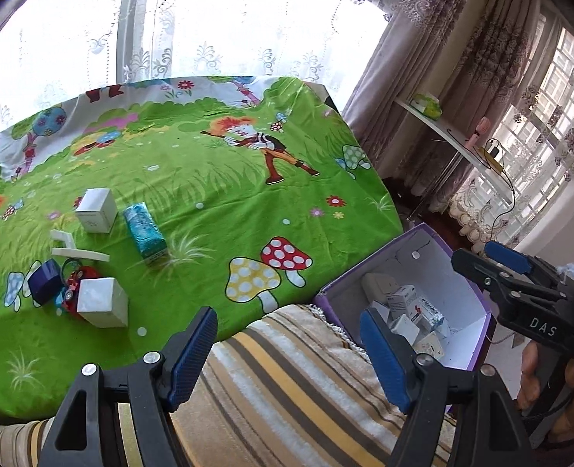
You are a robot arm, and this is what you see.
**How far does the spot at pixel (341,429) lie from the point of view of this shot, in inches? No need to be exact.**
4 inches.

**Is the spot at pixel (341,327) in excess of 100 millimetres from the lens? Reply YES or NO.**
YES.

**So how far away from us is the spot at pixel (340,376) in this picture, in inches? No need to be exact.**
6 inches.

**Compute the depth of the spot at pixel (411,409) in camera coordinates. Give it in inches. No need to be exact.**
2 inches.

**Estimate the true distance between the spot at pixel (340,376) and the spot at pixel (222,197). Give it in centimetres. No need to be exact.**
27 centimetres.

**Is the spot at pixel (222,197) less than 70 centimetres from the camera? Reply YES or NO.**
YES.

